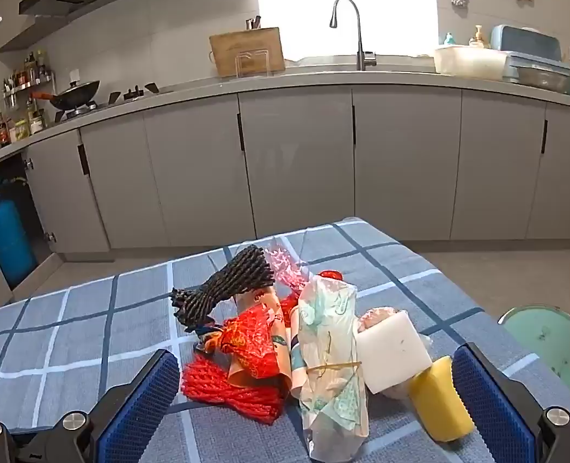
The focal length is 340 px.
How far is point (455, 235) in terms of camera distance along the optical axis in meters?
1.329

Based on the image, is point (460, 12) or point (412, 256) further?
point (460, 12)

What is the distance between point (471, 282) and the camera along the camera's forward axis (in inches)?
46.36

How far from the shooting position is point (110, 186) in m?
1.441

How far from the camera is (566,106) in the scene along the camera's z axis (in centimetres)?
97.1

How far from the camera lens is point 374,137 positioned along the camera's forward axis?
1200 millimetres

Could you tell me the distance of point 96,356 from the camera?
37.6 centimetres

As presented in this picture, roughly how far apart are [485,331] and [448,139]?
39.95 inches

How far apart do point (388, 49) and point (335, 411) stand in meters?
1.753

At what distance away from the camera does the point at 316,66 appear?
1.598 m

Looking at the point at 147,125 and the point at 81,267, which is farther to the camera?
the point at 81,267

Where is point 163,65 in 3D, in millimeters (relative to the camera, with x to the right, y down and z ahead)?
(-710, -961, 1685)

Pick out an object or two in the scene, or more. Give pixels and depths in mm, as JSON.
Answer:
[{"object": "white foam block", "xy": [393, 347], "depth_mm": 248}]

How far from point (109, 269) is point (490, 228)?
6.109ft

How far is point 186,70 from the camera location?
168.8cm

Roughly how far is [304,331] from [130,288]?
361 mm

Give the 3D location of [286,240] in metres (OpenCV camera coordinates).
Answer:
(0.003, 0.016, 0.602)

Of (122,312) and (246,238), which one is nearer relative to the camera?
(122,312)
